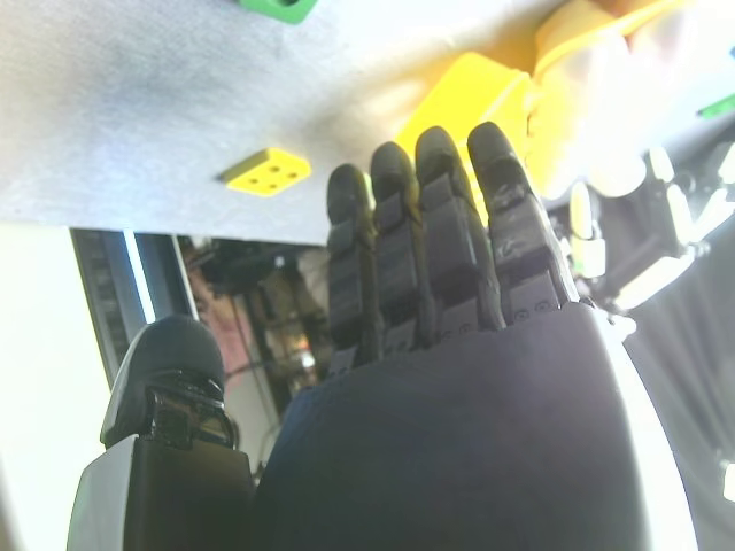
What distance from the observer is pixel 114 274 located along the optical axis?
434 millimetres

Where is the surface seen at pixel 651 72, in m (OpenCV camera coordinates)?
(0.128, -0.101, 0.170)

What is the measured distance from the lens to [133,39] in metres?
0.128

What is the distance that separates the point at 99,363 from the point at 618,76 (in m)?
0.534

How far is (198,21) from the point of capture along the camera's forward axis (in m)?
0.129

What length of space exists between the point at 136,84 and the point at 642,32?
22.7 centimetres

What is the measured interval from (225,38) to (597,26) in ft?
0.533

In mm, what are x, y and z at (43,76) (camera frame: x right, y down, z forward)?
(-132, -77, 129)

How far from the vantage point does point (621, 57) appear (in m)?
0.165

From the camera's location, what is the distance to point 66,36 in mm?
118

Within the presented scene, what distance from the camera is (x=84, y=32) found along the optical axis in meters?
0.119

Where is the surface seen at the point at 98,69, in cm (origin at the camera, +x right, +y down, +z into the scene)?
(-11.4, -8.2, 13.4)

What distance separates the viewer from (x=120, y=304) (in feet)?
1.408

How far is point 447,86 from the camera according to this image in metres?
0.187

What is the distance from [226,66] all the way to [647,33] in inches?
7.52

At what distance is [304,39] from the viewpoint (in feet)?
0.499
